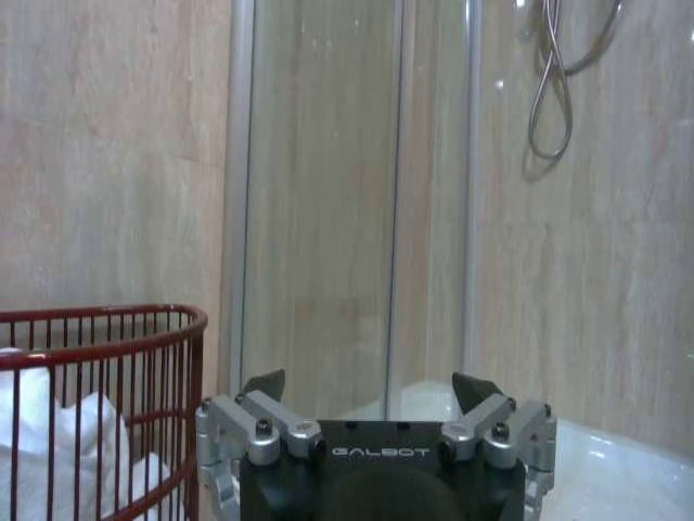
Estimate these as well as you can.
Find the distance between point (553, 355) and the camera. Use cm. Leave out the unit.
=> 104.3
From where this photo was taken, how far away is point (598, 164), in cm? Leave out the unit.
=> 99.3
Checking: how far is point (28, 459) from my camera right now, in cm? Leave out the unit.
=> 32.7
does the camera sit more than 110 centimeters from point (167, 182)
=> no
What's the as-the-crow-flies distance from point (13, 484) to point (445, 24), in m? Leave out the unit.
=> 0.600
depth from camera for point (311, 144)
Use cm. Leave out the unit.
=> 58.2
